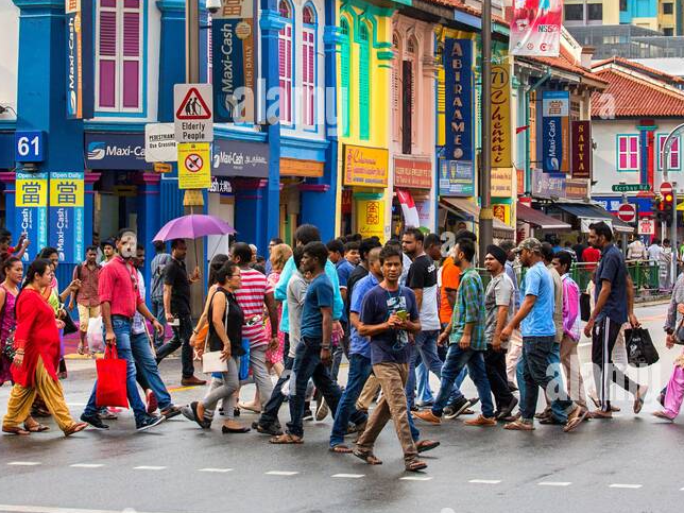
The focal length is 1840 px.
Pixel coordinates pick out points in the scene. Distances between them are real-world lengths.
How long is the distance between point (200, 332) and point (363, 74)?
26.5m

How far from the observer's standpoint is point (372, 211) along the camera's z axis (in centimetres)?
4458

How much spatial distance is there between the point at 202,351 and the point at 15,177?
16.7 meters

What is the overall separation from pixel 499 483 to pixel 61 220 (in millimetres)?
21235

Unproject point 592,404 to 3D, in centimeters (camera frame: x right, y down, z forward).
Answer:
(267, 157, 1981)

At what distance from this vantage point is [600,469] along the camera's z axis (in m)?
14.5

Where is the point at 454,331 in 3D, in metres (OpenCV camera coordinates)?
(1.05, 0.70, 17.32)

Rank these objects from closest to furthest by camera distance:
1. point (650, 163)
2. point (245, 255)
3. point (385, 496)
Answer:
point (385, 496) < point (245, 255) < point (650, 163)

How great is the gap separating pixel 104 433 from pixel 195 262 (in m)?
16.0

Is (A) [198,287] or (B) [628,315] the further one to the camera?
(A) [198,287]

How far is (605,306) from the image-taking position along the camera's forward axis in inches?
724

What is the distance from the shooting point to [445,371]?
17730 mm

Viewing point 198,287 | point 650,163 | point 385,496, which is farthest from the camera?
point 650,163

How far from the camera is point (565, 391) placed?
18277mm

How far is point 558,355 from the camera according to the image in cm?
1804

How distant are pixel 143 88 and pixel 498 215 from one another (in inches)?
774

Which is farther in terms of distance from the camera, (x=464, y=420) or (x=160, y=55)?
(x=160, y=55)

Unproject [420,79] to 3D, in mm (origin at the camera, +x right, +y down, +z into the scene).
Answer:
(1997, -4530, 46837)

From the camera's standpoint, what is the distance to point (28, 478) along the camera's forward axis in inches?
549

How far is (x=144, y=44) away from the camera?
113ft

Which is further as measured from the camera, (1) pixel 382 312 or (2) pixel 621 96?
(2) pixel 621 96

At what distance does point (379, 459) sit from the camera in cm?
1513

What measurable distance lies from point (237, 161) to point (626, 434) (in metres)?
19.7
